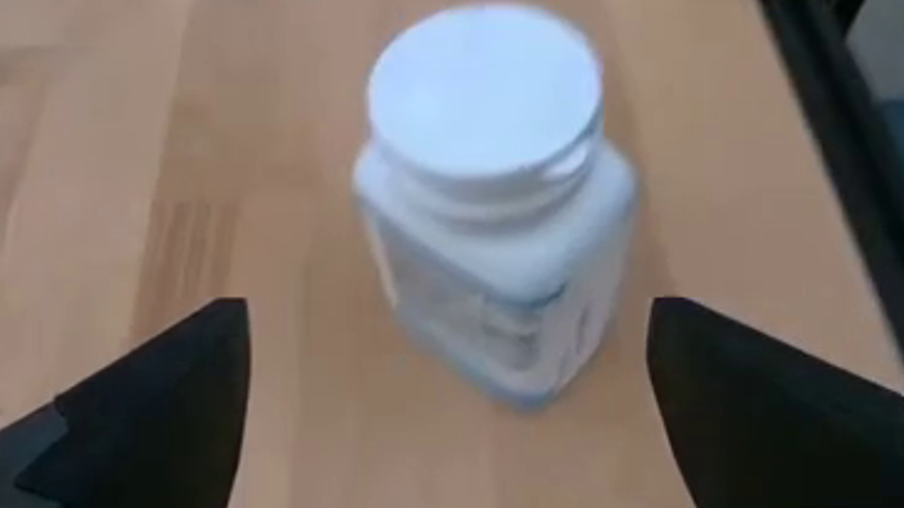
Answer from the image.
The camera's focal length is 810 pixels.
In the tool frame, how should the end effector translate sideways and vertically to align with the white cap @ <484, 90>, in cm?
right: 0.8; up: 2.7
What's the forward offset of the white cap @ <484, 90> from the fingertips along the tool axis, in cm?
3.3
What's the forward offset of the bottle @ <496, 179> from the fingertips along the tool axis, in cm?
2.1
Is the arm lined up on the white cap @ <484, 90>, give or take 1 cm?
no
